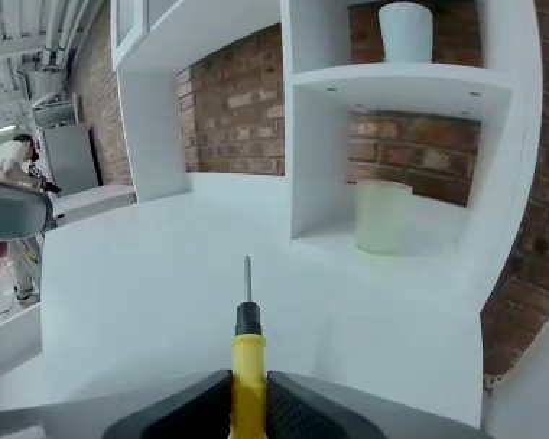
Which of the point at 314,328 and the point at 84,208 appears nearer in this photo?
the point at 314,328

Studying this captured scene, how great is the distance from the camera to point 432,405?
11.1 cm

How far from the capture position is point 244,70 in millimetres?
723

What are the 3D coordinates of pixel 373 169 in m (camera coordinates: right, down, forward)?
(0.255, -0.135, 0.565)

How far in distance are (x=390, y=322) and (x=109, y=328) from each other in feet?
1.003

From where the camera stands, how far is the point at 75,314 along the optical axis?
7.69 inches

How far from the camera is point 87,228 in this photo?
54.4 centimetres

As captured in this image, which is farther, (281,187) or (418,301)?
(281,187)

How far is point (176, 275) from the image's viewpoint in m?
0.286

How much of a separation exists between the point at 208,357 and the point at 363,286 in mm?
199

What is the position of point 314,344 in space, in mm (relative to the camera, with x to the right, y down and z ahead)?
(38, 110, 174)

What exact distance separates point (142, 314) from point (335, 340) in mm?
211

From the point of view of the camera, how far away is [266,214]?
1.812 ft

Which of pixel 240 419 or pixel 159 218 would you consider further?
pixel 159 218

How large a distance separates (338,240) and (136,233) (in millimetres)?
446

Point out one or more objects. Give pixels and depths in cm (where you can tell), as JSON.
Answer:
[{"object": "translucent cup", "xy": [385, 217], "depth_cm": 30.0}, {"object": "yellow handle", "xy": [249, 413], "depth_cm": 8.2}, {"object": "white cup", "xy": [406, 32]}]

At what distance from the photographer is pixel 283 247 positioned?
0.366 m

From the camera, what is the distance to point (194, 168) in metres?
1.044
